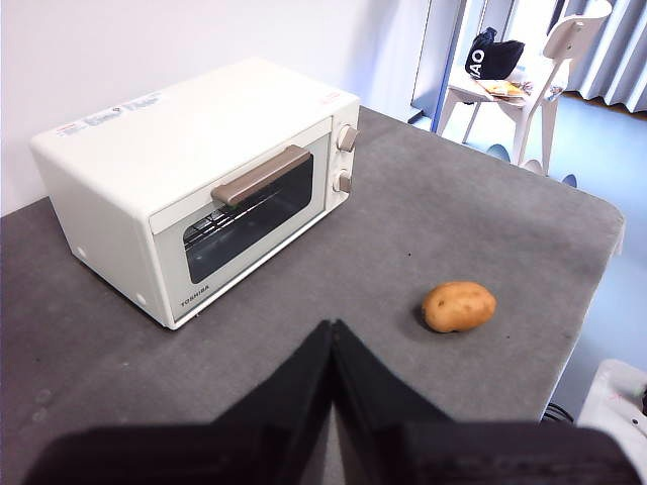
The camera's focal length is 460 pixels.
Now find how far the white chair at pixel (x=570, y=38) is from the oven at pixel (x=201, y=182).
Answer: 165.3 cm.
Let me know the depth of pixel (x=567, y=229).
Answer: 77.9 cm.
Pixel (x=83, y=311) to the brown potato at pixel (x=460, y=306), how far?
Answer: 47.8 cm.
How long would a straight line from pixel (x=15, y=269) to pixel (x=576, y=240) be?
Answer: 84.8 cm.
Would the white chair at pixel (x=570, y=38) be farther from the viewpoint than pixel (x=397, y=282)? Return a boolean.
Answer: True
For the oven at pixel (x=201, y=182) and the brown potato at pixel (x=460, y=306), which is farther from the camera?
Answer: The brown potato.
